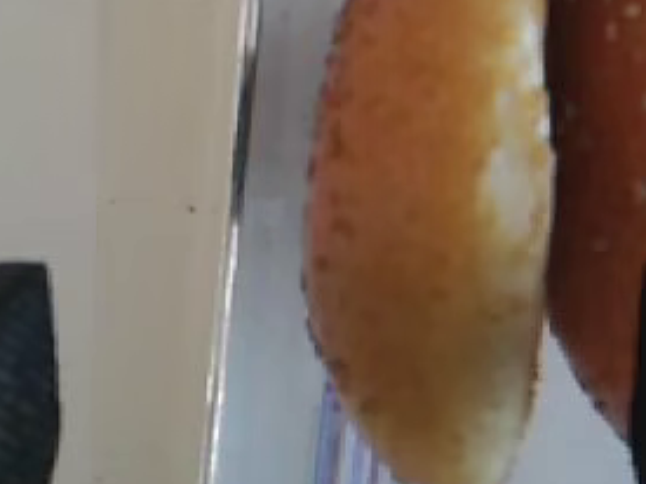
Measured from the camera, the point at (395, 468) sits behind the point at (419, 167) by 2.2 cm.
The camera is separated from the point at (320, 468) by 24.3 cm.
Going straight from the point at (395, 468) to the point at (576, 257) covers 3.6 cm.
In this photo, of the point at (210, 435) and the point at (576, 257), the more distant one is the point at (210, 435).
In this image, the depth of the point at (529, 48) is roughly 12.2 cm.
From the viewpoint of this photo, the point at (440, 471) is 14.1 cm away.
